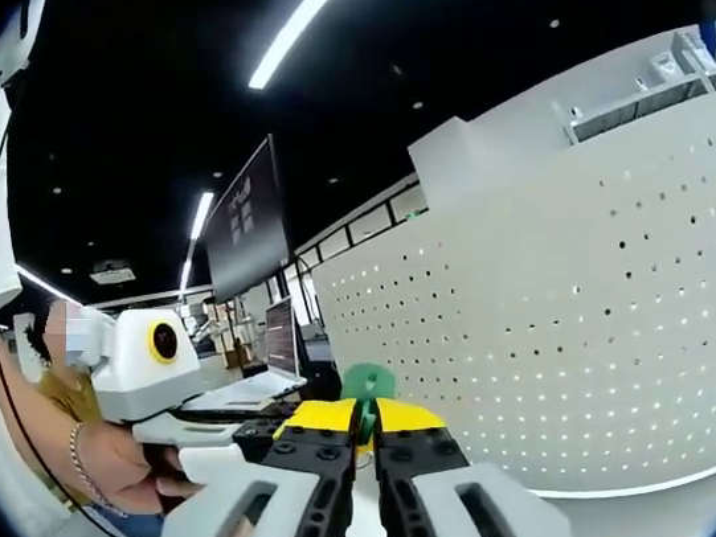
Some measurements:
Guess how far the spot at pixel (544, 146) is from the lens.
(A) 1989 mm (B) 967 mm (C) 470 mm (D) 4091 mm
(A)

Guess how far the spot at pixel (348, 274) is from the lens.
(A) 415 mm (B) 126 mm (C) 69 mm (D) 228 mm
(A)

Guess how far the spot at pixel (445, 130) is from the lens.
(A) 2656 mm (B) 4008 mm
(A)

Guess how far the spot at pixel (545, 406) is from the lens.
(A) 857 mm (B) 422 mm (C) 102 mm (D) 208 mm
(D)

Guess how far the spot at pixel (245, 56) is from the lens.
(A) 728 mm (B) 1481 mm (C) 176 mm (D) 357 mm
(B)

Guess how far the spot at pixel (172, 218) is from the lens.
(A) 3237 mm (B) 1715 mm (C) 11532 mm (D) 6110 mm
(A)

